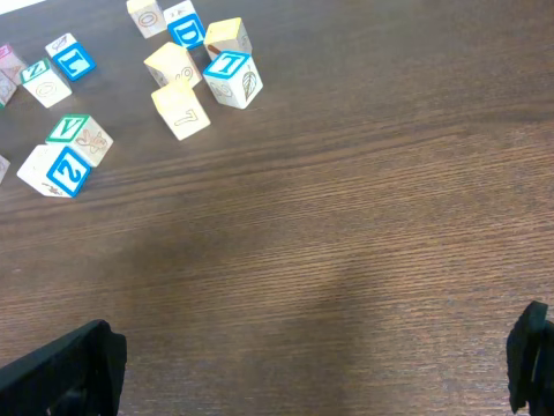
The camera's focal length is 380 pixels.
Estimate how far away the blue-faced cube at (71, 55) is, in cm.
39.3
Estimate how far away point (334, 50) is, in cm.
31.9
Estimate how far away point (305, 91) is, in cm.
29.8
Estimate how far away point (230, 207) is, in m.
0.253
